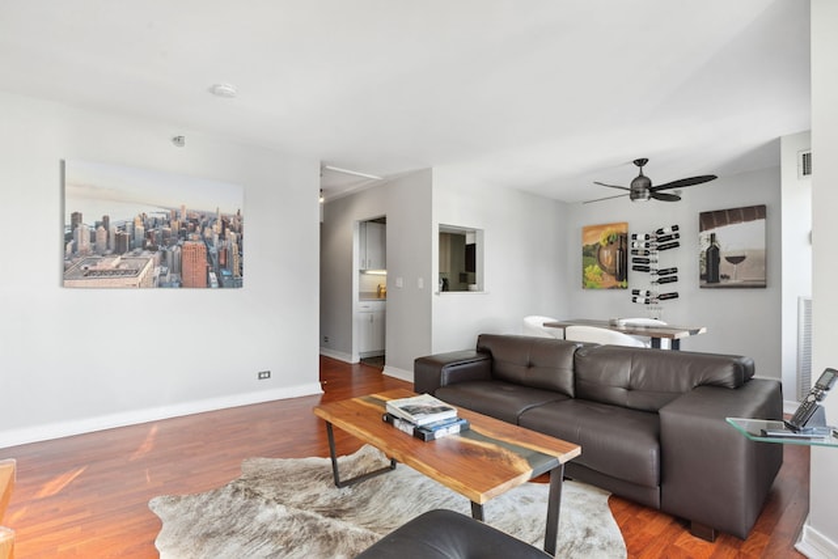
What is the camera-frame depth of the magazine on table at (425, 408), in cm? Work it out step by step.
Edges: (385, 405), (457, 416)
Actual size parallel to the image plane ≈ 35.4 cm
Apparent size = √((457 - 385)² + (416 - 405)²) = 73 px
Focal length ≈ 430 px
Depth = focal length · actual size / apparent size = 430 · 35.4 / 73 = 208.5 cm
